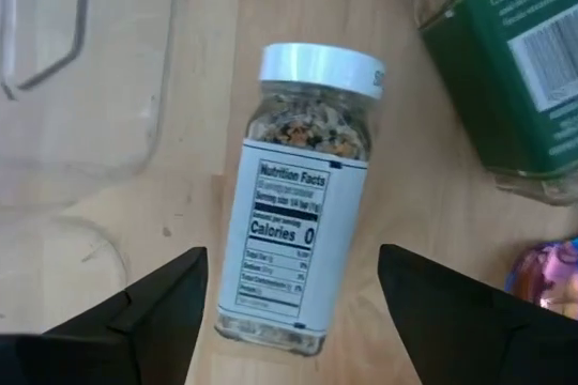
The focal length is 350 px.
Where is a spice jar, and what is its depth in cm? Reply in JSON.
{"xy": [298, 203], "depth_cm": 11.0}
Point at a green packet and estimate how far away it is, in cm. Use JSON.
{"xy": [513, 86], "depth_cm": 10.0}
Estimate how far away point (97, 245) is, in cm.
17.1
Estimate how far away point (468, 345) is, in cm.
6.7
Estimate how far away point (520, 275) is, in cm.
14.3
